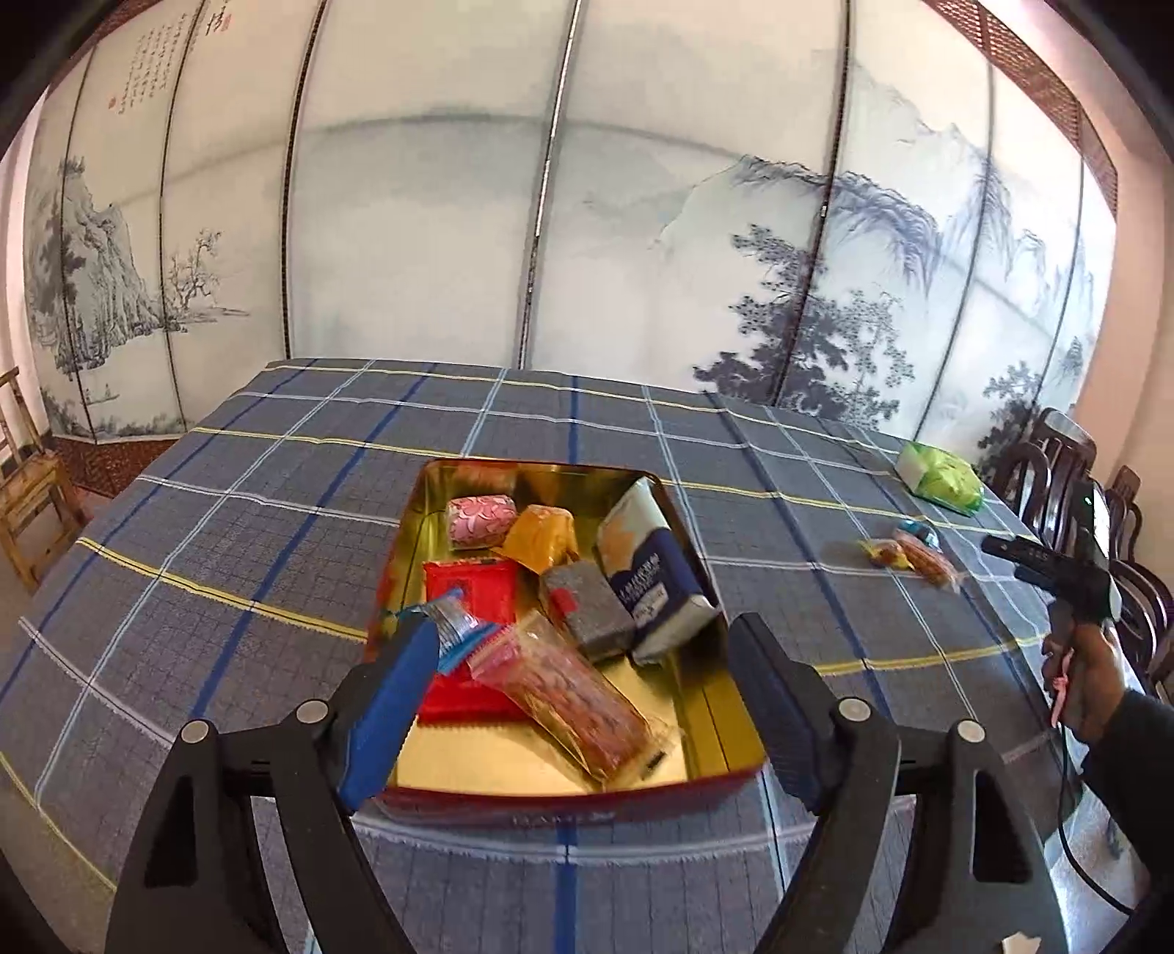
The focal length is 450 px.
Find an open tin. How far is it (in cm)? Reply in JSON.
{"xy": [723, 741], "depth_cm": 19.5}
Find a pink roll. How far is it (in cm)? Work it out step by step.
Location: (480, 519)
Endpoints: (447, 525), (515, 520)
Size in pixels = √((515 - 447)² + (525 - 520)²) = 68 px
True size ≈ 4.8 cm
Distance from the camera = focal length × true size / size in pixels = 450 × 4.8 / 68 = 31.8 cm
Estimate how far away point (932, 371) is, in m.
0.841
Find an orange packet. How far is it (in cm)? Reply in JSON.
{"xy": [544, 535], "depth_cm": 28.2}
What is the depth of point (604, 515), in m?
0.368
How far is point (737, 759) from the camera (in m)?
0.177
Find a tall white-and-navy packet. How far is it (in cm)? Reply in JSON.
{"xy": [654, 572], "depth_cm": 26.7}
